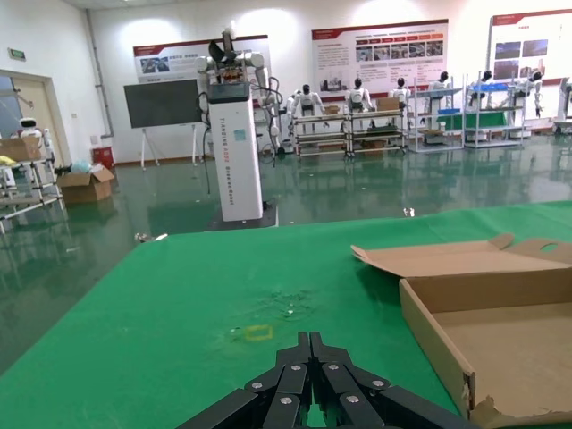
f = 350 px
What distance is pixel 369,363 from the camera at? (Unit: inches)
I'd estimate 16.2 in.
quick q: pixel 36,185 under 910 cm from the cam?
Yes.
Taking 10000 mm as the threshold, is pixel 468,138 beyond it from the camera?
No.
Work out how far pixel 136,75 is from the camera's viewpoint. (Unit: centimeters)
It's 643.3 cm away.
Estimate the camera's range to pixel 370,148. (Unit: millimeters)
Close to 5869 mm.
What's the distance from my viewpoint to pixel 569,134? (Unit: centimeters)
That's 594.3 cm.
